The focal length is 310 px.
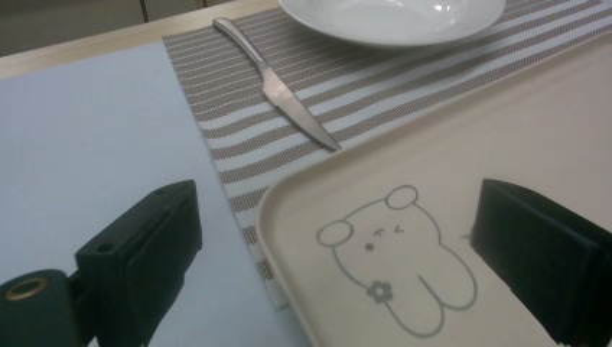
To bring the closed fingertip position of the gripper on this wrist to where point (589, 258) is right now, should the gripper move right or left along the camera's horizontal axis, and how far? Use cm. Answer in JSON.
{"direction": "right", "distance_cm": 4.5}

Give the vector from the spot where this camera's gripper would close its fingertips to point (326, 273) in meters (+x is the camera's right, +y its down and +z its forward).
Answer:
(0.001, 0.043, 0.046)

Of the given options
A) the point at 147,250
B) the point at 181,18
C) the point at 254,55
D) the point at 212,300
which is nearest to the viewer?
the point at 147,250

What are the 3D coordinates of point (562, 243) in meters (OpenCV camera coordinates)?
(0.054, 0.015, 0.065)

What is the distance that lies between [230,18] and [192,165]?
215 millimetres

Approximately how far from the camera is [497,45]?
0.29m

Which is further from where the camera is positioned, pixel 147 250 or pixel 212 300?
pixel 212 300

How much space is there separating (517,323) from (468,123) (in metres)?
0.13

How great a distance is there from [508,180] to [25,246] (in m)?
0.29

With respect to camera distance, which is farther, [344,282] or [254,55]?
[254,55]

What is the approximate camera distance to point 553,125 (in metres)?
0.22

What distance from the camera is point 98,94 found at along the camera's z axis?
0.26m

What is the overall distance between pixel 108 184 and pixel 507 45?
1.156ft

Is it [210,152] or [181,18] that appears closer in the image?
[210,152]

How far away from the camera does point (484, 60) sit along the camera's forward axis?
0.28 metres

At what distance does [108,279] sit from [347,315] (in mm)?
115

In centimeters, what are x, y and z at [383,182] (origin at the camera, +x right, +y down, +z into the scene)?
(4.7, 0.6, 19.3)

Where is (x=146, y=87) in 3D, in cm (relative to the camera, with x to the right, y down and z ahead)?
(-13.6, -7.4, 26.6)

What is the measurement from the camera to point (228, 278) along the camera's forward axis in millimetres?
162

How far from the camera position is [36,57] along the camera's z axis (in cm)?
33.9

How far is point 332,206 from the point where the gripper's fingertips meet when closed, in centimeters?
7.2

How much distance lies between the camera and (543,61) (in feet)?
0.84

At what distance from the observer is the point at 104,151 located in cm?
22.0

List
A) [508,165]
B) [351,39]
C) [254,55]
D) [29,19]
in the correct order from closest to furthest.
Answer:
[508,165], [351,39], [254,55], [29,19]

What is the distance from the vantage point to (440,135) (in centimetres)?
21.7

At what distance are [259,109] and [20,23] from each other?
1.30 meters

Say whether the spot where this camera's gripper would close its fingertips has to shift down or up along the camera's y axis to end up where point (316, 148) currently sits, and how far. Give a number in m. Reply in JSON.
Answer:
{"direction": "up", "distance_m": 0.025}
